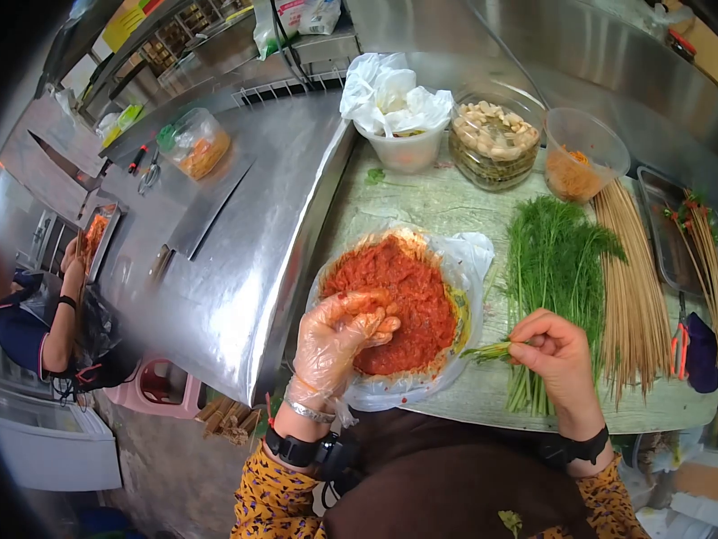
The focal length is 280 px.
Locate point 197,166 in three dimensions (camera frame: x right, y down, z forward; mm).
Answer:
(-346, -220, 484)

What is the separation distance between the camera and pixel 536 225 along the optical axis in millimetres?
371

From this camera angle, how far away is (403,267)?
1.287 ft

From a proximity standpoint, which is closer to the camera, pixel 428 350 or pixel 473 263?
pixel 428 350

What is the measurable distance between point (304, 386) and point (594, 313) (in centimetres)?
43.3

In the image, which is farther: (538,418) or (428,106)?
(428,106)

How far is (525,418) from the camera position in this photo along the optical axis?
30.4cm

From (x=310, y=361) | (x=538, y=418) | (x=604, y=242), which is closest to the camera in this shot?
(x=310, y=361)

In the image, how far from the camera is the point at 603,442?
0.569ft

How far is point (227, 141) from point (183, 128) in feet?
0.46

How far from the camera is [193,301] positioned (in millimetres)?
379

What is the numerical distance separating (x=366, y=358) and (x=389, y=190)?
0.31 m

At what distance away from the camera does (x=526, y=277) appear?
36.6 centimetres

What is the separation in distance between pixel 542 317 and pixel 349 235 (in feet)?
1.12

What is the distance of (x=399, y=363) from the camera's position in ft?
1.06

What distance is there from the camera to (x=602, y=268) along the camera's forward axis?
13.34 inches

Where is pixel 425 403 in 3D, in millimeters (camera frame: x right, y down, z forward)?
(94, 194, 357)

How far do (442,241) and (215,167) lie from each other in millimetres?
499

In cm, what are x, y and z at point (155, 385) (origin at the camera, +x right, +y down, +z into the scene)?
(-109.4, 57.7, 106.4)

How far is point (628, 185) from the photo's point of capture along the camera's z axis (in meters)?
0.37

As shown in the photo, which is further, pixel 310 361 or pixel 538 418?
pixel 538 418

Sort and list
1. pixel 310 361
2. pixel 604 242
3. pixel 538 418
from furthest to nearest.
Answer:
pixel 604 242
pixel 538 418
pixel 310 361

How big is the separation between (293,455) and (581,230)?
549mm
